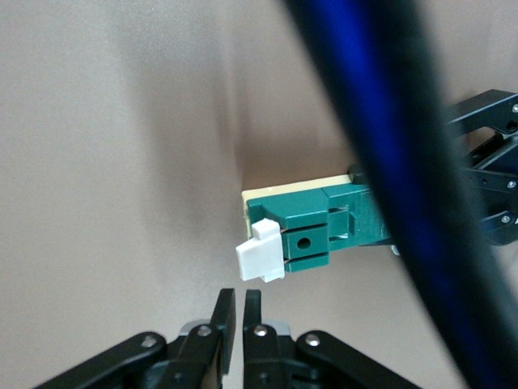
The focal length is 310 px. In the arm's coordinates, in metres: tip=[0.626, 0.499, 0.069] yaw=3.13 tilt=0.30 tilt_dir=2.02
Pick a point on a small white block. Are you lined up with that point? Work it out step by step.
Small white block: pixel (260, 255)
Spot straight below the gripper: (231, 237)
Error right in the picture ≈ 0.014 m
Error up in the picture ≈ 0.016 m, after correcting for the viewing angle (in raw pixels, the point is below the landing spot)
Picture right, in the arm's axes = (cos(yaw), sin(yaw)) = (cos(3.13), sin(3.13)) = (-1.000, 0.012)
Picture up, in the arm's axes = (-sin(yaw), cos(yaw)) = (-0.012, -1.000)
Move = error right * picture right + error up * picture up = 0.014 * (-1.000, 0.012) + 0.016 * (-0.012, -1.000) = (-0.014, -0.016) m
New position = tip + move = (0.626, 0.499) + (-0.014, -0.016) = (0.612, 0.483) m
Length of the move = sqrt((-0.014)^2 + (-0.016)^2) = 0.021 m
Lined up (within 0.02 m)? 0.021 >= 0.02, so no
